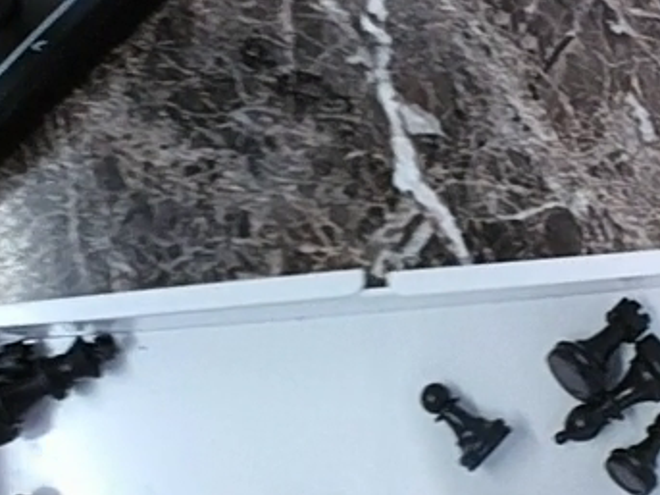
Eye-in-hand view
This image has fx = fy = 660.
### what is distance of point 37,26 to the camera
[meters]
0.182

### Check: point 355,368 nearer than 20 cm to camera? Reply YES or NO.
YES.

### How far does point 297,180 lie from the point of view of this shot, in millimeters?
185

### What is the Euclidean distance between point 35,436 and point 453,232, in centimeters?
13.3

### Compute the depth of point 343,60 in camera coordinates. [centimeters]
19.0

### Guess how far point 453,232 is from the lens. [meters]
0.179

